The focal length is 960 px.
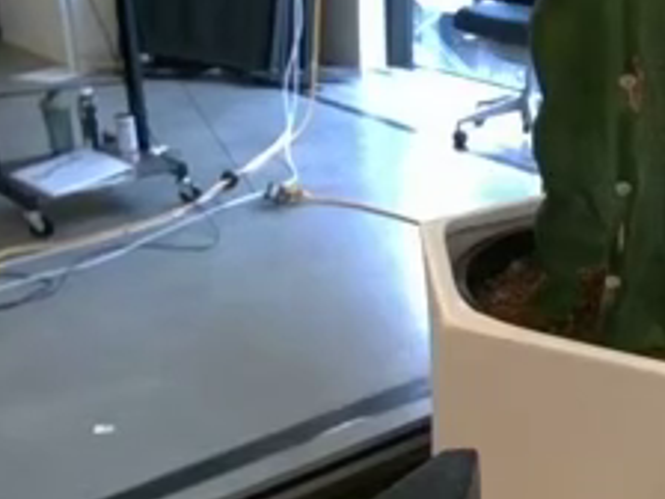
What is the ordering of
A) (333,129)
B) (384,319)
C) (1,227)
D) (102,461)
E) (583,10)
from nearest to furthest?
(583,10) → (102,461) → (384,319) → (1,227) → (333,129)

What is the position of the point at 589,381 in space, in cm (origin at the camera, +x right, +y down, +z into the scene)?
(6.7, 3.4, 24.4)

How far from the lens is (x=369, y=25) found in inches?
165.46

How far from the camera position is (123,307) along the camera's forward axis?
8.107 feet

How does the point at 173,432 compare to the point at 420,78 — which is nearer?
the point at 173,432

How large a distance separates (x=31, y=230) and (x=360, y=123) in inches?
57.43

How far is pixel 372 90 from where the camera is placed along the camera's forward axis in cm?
416.2

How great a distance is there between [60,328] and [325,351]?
623 millimetres

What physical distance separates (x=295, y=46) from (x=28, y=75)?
1084 millimetres

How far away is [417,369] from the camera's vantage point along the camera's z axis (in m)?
2.104

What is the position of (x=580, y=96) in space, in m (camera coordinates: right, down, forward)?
(0.067, -0.041, 0.255)

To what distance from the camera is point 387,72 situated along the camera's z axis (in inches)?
168.63

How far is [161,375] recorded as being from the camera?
213.4 cm

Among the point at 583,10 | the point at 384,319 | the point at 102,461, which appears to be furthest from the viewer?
the point at 384,319

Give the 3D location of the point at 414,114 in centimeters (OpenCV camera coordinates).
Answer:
(33.9, -53.1, 388.3)

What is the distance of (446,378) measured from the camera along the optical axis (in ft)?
0.869

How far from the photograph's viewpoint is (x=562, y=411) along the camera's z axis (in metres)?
0.251

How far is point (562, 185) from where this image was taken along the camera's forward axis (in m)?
0.270

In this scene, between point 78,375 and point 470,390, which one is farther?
point 78,375

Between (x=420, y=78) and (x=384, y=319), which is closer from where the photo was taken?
(x=384, y=319)

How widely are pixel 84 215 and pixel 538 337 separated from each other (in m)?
2.926

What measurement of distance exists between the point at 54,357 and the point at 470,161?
67.55 inches
